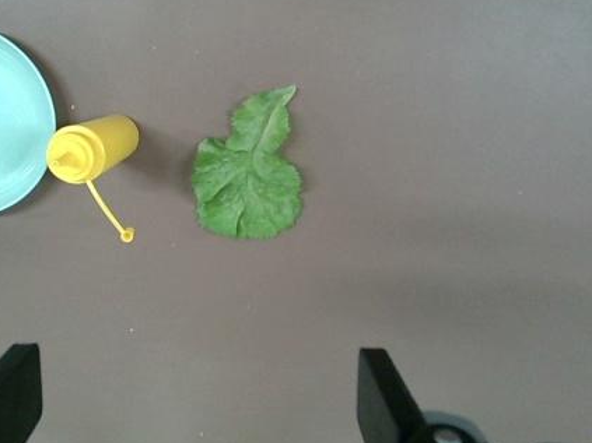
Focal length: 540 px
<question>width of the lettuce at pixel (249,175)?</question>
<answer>approximately 97 millimetres</answer>
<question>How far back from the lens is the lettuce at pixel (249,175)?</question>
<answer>approximately 563 millimetres</answer>
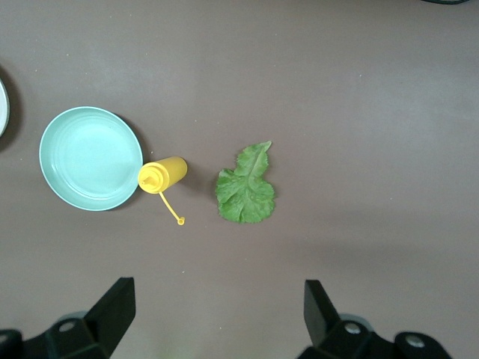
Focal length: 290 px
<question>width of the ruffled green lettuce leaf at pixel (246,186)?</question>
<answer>approximately 97 millimetres</answer>
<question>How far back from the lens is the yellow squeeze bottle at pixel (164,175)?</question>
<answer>approximately 424 millimetres</answer>
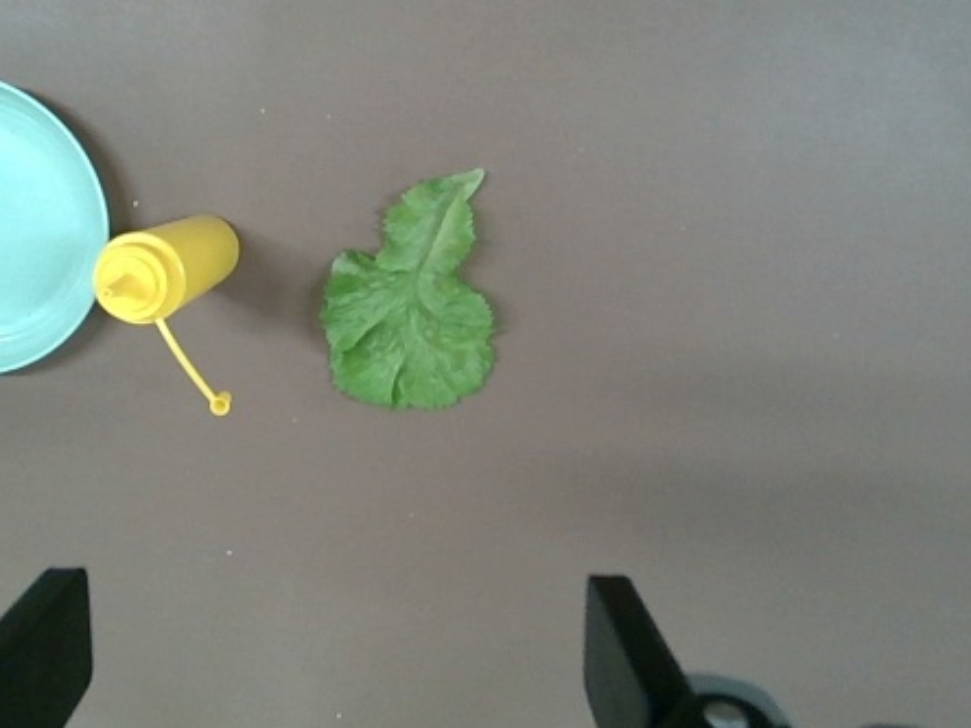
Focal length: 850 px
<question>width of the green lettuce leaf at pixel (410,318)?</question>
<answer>approximately 97 millimetres</answer>
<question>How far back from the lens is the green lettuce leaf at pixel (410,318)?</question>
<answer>approximately 564 millimetres</answer>
